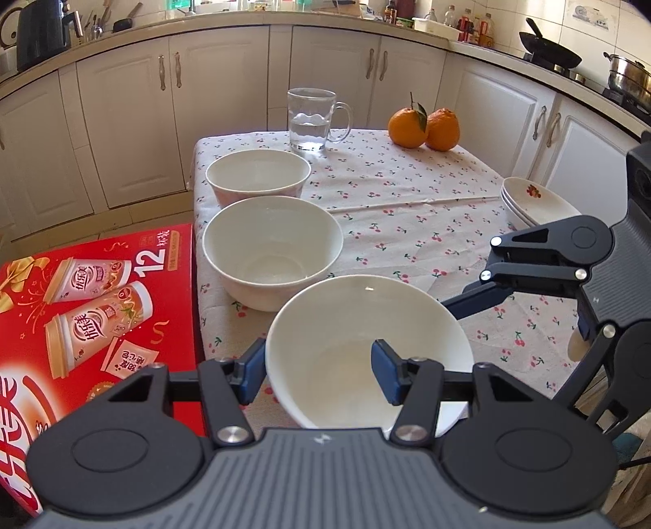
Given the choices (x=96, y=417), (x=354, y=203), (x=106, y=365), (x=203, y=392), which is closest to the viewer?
(x=96, y=417)

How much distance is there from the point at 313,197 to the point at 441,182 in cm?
22.7

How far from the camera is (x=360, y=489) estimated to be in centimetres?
4.1

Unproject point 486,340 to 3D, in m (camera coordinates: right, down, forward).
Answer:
(0.145, 0.059, 0.237)

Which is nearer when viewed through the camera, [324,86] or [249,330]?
[249,330]

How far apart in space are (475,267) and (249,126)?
1.097 m

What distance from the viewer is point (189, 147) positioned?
41.94 inches

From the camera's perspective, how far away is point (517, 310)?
0.265m

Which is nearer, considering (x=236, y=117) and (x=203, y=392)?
(x=203, y=392)

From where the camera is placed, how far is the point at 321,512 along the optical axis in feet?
0.119

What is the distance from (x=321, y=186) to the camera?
1.287ft

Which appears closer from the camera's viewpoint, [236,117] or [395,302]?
[395,302]

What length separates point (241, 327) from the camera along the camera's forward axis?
0.748ft

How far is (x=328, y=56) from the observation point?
3.243ft

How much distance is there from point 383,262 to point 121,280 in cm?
28.1

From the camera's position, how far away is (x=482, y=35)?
116.0 cm

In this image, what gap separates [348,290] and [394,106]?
1364 mm

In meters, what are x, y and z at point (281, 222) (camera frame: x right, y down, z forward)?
(-0.037, -0.046, 0.271)

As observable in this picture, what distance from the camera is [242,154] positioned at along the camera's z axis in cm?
33.2

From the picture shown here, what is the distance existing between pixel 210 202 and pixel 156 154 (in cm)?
94.9

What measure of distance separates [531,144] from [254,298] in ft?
3.851

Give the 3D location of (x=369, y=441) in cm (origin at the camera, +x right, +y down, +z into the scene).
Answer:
(1.0, 3.4, 5.5)

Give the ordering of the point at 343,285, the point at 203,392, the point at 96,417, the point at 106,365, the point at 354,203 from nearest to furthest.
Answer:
the point at 96,417, the point at 203,392, the point at 343,285, the point at 106,365, the point at 354,203
